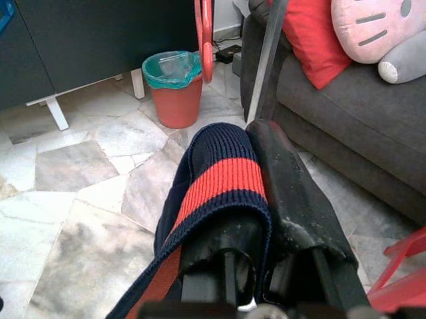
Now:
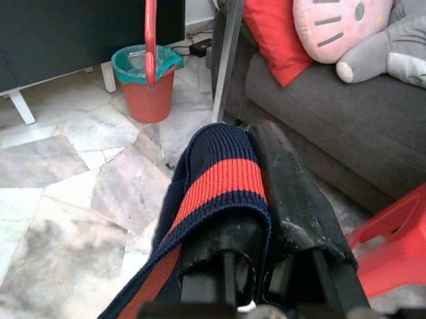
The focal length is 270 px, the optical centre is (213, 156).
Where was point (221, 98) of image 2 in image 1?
[258, 101]
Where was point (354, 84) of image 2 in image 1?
[399, 85]
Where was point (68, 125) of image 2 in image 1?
[100, 130]
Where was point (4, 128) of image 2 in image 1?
[40, 134]
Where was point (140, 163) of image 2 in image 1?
[168, 169]
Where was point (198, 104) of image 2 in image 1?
[225, 110]
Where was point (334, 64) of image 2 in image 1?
[376, 63]
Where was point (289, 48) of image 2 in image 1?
[326, 49]
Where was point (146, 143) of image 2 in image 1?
[175, 149]
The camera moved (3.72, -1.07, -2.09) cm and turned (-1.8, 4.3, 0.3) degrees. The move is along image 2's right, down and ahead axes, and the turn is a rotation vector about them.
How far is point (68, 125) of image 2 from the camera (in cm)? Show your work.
Same point in image 1: (100, 130)
Lens distortion: small
Without the rotation = (100, 130) rotated by (1.8, -4.3, -0.3) degrees = (75, 121)
Parallax in x = 75 - 68 = 7 px, too small to triangulate
Estimated depth ≈ 114.1 cm
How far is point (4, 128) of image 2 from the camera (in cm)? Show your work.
Same point in image 1: (40, 134)
Lens distortion: small
Without the rotation = (40, 134) rotated by (1.8, -4.3, -0.3) degrees = (9, 125)
Parallax in x = 9 - 4 = 5 px, too small to triangulate
Estimated depth ≈ 109.1 cm
